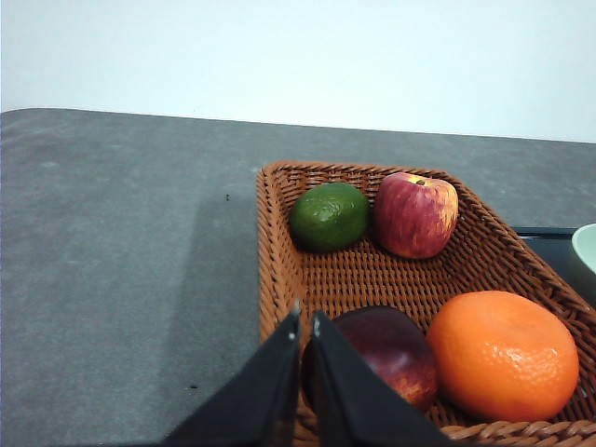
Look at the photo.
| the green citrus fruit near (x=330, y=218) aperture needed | 7.0 centimeters |
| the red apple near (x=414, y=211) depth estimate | 34.0 centimeters |
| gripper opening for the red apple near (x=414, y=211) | 6.8 centimeters |
